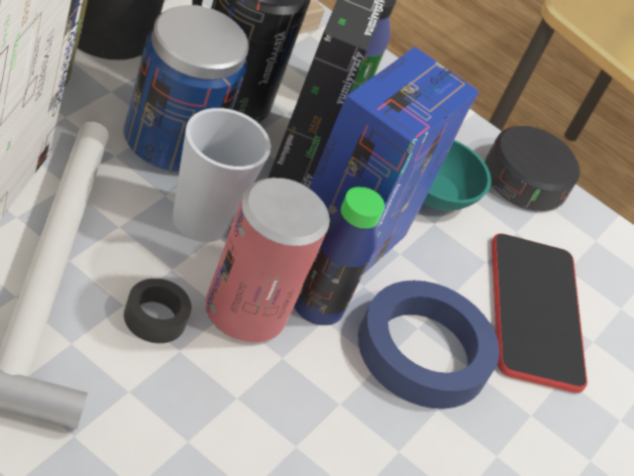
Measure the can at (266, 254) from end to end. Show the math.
True span ≈ 13.3 cm
Endpoints: (231, 338), (297, 183)
Apparent span = √((297 - 231)² + (338 - 183)²) = 168 px
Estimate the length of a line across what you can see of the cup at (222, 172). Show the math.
True span ≈ 10.9 cm
Endpoints: (212, 241), (232, 110)
Apparent span = √((232 - 212)² + (241 - 110)²) = 133 px
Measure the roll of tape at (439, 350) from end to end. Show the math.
True span ≈ 10.9 cm
Endpoints: (365, 313), (489, 375)
Apparent span = √((489 - 365)² + (375 - 313)²) = 139 px
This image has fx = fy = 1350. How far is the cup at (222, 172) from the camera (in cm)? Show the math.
Distance = focal length · true span / apparent span = 1350 · 10.9 / 133 = 110.6 cm
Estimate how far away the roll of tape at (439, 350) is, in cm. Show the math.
Distance = focal length · true span / apparent span = 1350 · 10.9 / 139 = 105.9 cm
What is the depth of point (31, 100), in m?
0.984
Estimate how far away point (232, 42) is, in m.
1.089
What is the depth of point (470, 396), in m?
1.056
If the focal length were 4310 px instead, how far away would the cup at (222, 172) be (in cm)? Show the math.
Distance = focal length · true span / apparent span = 4310 · 10.9 / 133 = 353.2 cm
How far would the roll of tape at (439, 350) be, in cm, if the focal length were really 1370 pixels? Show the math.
Distance = focal length · true span / apparent span = 1370 · 10.9 / 139 = 107.4 cm
